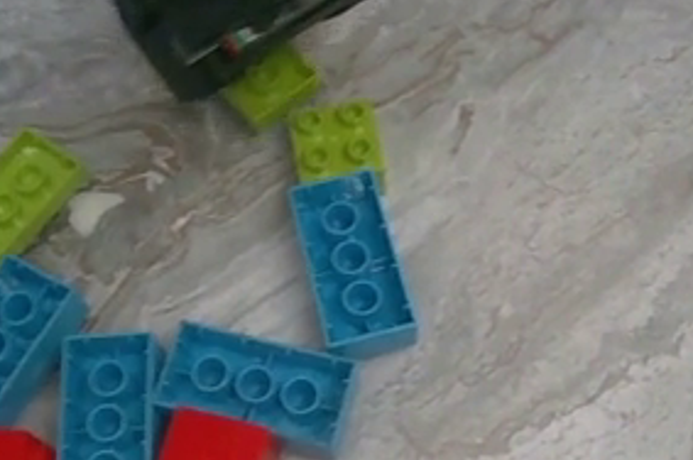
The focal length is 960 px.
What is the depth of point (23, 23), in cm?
41.1
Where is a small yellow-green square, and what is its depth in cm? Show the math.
Pixel: (334, 143)
Endpoints: (293, 154), (380, 142)
Size in pixels = sqrt((380 - 293)^2 + (154 - 142)^2) = 88 px
True size ≈ 3.2 cm
Distance = focal length * true size / size in pixels = 960 * 3.2 / 88 = 34.9 cm
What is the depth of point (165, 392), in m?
0.327
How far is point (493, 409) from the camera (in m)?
0.336
